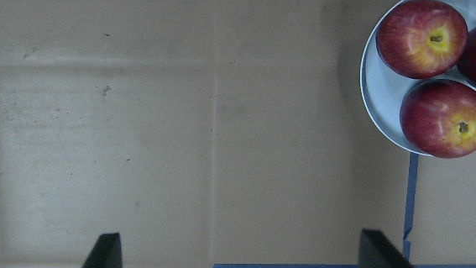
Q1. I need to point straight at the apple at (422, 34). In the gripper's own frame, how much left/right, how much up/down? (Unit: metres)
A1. right 0.184 metres, then up 0.095 metres

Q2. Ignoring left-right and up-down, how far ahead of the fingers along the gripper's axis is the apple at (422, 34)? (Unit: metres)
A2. 0.211 metres

